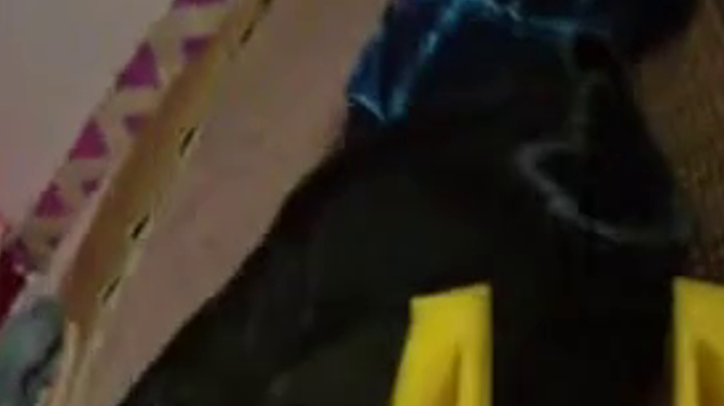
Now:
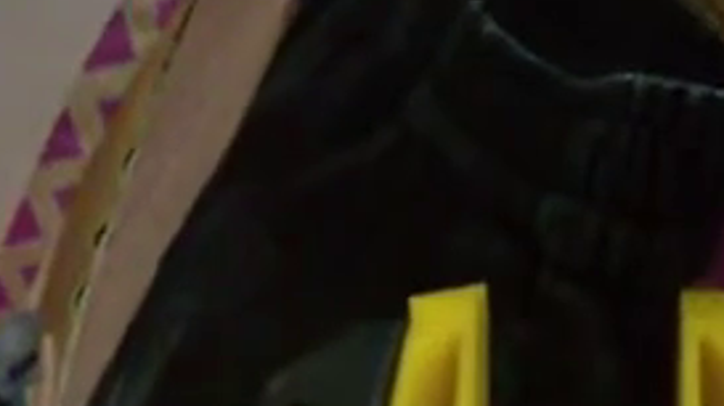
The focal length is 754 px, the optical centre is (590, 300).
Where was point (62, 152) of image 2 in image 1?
[138, 80]
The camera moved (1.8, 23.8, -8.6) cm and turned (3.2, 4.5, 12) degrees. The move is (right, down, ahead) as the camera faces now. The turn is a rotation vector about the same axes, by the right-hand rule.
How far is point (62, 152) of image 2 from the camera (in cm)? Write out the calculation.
In image 1: (138, 80)
Lens distortion: too large to triangulate
Depth by eye ~ 220.8 cm
